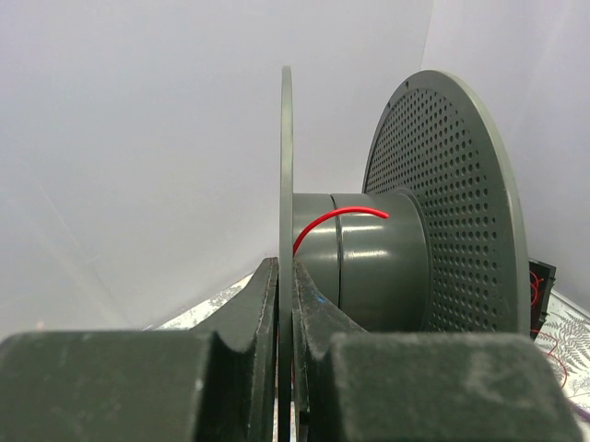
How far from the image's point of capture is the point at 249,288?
0.107 meters

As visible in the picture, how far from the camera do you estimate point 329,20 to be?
2.054 ft

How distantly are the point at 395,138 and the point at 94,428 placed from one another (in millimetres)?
186

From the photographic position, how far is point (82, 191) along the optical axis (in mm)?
540

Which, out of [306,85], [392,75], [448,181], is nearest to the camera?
[448,181]

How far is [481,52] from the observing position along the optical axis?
0.697 metres

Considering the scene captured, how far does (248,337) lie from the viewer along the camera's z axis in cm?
7.2

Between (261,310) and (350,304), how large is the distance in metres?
0.075

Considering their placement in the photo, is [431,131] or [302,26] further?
[302,26]

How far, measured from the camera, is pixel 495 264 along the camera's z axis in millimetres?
110

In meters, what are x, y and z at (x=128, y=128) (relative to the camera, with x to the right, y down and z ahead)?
(-0.235, -0.142, 0.531)

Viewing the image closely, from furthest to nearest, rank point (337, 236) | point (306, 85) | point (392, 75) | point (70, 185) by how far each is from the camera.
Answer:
point (392, 75) → point (306, 85) → point (70, 185) → point (337, 236)

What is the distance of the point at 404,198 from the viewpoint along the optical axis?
17.2cm

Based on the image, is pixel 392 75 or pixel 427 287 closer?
pixel 427 287

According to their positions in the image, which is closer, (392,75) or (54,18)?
(54,18)

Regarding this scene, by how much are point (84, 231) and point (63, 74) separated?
0.795 feet

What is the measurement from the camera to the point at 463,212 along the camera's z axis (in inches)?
4.99

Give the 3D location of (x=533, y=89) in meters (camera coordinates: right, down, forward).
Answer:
(0.448, -0.246, 0.652)

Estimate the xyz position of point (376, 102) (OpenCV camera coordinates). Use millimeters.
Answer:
(200, -274, 810)

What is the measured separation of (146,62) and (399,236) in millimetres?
479

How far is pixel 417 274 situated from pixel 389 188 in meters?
0.060

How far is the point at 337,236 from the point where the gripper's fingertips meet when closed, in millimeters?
29

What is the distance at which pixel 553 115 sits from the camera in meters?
0.643

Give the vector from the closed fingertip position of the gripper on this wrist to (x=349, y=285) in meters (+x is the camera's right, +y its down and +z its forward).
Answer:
(0.028, 0.008, 0.005)

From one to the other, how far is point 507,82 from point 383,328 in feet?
2.347

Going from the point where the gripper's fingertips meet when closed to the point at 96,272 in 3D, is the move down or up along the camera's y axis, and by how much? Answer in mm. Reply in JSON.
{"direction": "down", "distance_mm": 66}

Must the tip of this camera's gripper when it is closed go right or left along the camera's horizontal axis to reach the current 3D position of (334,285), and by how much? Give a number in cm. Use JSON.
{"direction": "right", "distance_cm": 2.1}
